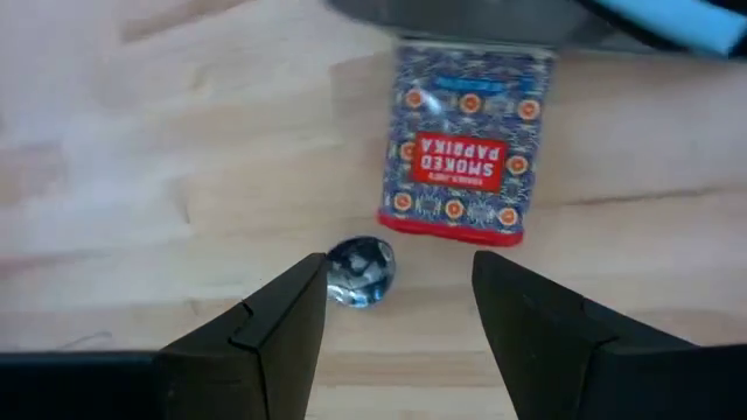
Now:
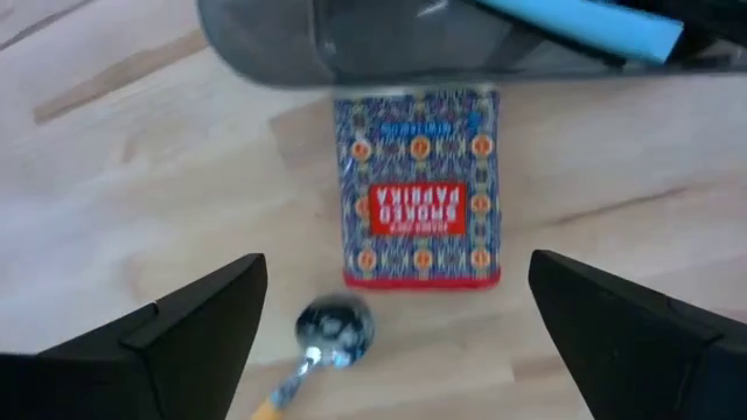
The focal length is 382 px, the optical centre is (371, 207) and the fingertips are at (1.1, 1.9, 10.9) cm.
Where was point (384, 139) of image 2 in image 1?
[438, 90]
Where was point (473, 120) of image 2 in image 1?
[524, 84]
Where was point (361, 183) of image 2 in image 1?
[409, 129]
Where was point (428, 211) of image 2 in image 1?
[467, 165]
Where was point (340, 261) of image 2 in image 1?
[375, 203]
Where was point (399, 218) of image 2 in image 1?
[439, 167]
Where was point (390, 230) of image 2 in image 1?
[428, 177]
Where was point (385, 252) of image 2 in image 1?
[420, 198]
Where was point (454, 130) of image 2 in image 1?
[505, 90]
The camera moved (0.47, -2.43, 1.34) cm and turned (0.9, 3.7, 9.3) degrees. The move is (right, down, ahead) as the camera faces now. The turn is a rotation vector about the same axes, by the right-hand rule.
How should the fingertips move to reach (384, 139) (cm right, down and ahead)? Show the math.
Match in image 1: (438, 90)
Lens distortion: small
With the camera's turn undone = (438, 90) rotated by (-0.9, -3.7, -9.3) degrees = (394, 90)
Parallax in y = 90 - 139 = -49 px
Pixels from centre = 90 - 207 = -117 px
Depth = (focal length * move down - pixels from centre * move ahead) / parallax = (382 * (-2.43) - (-117) * 1.34) / (-49) = (-928.26 - (-156.78)) / (-49) = -771.48 / (-49) = 15.7 cm
Right of the camera = (x - centre x) * depth / focal length = (384 - 371) * 15.7 / 382 = 0.5 cm
Down from the camera = (y - centre y) * depth / focal length = (139 - 207) * 15.7 / 382 = -2.8 cm
From the fingertips = (right, down, depth) - fingertips = (0.5, -2.8, 15.7) - (1.1, 1.9, 10.9) = (-0.6, -4.7, 4.8) cm
Between the fingers? no
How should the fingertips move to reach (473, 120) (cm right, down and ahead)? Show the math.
Match in image 1: (524, 84)
Lens distortion: small
With the camera's turn undone = (524, 84) rotated by (-0.9, -3.7, -9.3) degrees = (475, 73)
Parallax in y = 73 - 120 = -47 px
Pixels from centre = 73 - 207 = -134 px
Depth = (focal length * move down - pixels from centre * move ahead) / parallax = (382 * (-2.43) - (-134) * 1.34) / (-47) = (-928.26 - (-179.56)) / (-47) = -748.7 / (-47) = 15.9 cm
Right of the camera = (x - centre x) * depth / focal length = (473 - 371) * 15.9 / 382 = 4.2 cm
Down from the camera = (y - centre y) * depth / focal length = (120 - 207) * 15.9 / 382 = -3.6 cm
From the fingertips = (right, down, depth) - fingertips = (4.2, -3.6, 15.9) - (1.1, 1.9, 10.9) = (3.1, -5.5, 5.0) cm
Between the fingers? no
